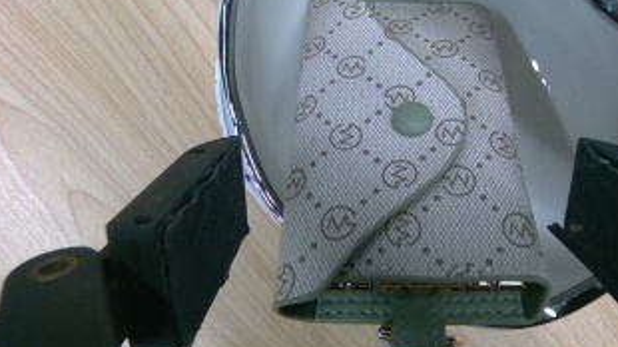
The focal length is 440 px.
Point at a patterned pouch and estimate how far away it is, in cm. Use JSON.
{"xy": [411, 252], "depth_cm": 9.8}
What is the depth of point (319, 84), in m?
0.12
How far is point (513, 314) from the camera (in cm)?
10.3
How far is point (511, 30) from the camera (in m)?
0.15
